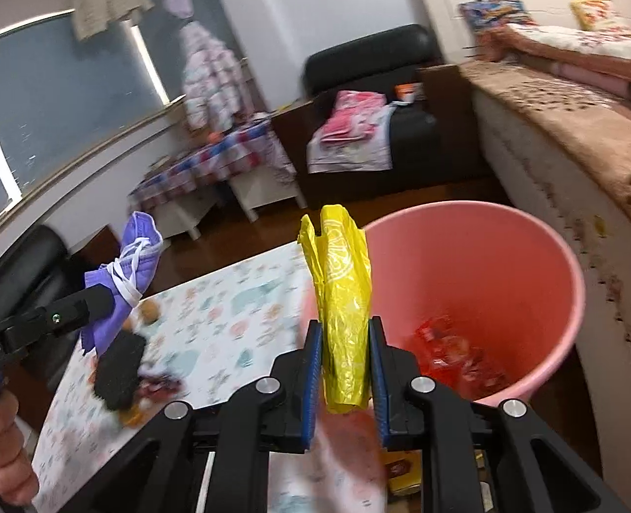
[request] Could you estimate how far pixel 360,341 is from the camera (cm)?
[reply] Around 11.0 cm.
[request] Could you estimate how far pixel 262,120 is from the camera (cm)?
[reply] Around 150.8 cm.
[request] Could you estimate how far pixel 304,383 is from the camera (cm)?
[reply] Around 8.4 cm.
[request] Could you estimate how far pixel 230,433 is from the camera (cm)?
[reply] Around 6.1 cm.
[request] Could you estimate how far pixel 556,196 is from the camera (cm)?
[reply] Around 47.5 cm.
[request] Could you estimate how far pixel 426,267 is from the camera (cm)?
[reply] Around 32.2 cm.
